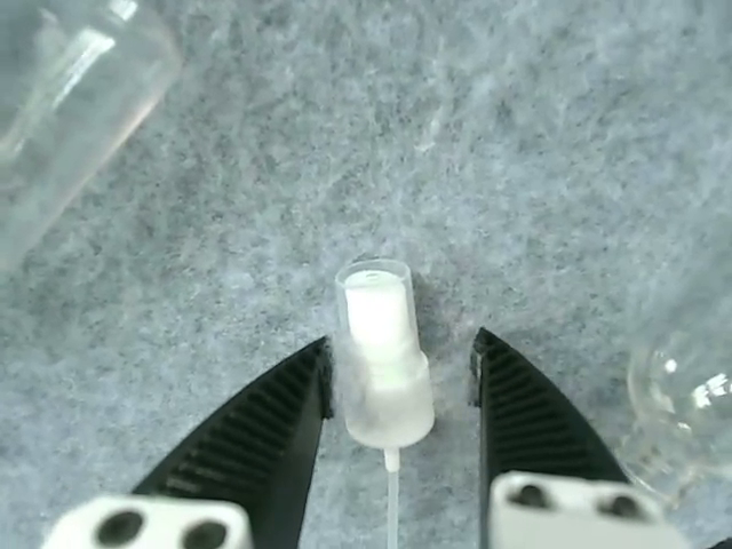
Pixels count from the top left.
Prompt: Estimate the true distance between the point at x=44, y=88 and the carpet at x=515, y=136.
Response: 3.9 in

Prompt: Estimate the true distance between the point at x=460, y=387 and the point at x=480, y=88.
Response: 3.1 in

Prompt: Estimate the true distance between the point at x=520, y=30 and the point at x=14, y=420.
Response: 6.6 in

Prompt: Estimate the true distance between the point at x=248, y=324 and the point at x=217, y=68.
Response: 2.4 in

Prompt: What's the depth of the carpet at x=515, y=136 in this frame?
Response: 4.4 in

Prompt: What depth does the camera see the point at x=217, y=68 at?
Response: 4.2 in

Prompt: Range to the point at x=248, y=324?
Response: 5.3 in

